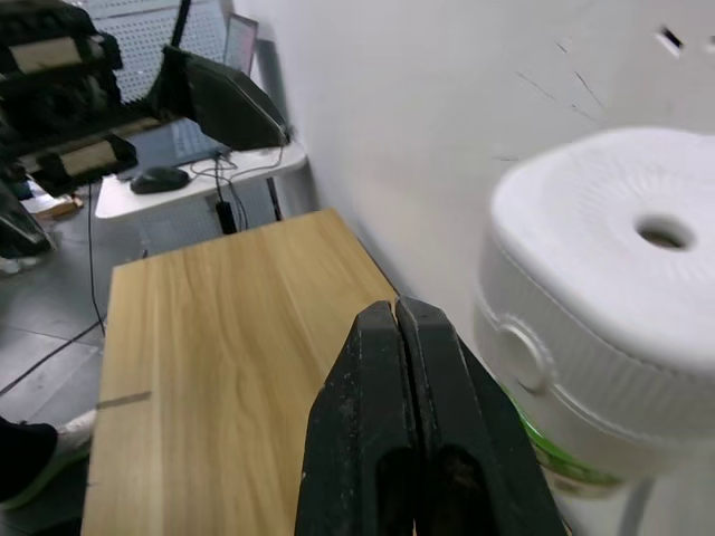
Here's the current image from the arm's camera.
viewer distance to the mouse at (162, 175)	83.8 cm
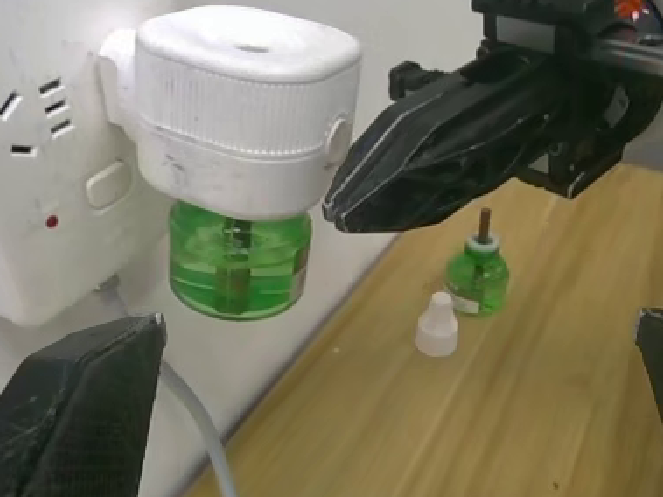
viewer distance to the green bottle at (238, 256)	20.3 cm
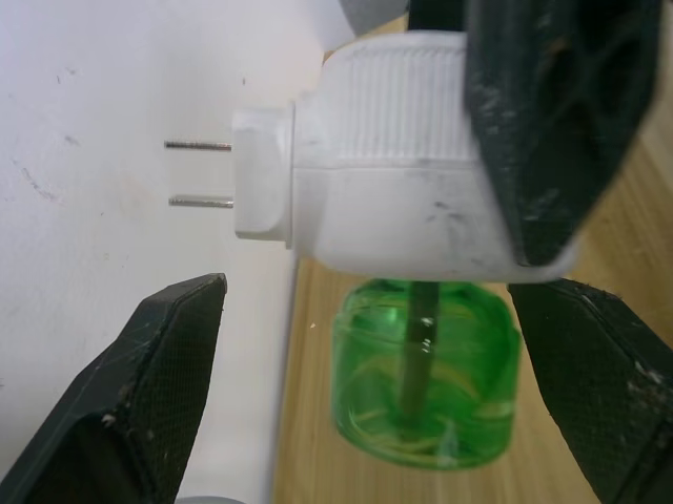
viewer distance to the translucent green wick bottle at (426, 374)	10.1 cm
